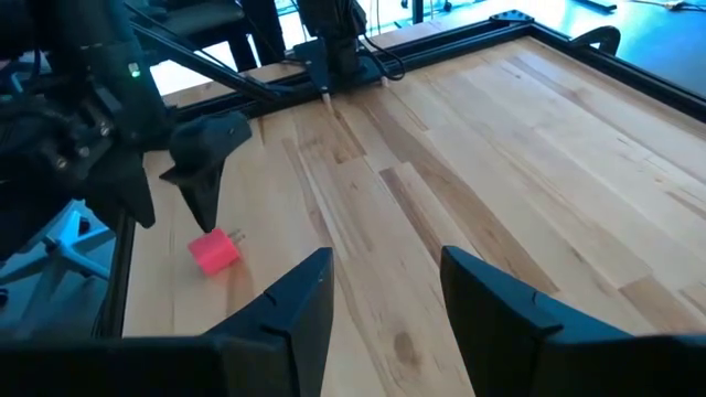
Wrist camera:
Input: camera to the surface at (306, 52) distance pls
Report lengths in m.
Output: 0.701 m
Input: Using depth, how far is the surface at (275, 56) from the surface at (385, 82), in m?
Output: 0.398 m
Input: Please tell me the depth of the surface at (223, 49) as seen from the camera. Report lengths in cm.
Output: 85.7 cm
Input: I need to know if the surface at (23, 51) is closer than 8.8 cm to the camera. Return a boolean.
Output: false
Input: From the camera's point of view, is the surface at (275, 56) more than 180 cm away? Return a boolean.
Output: false
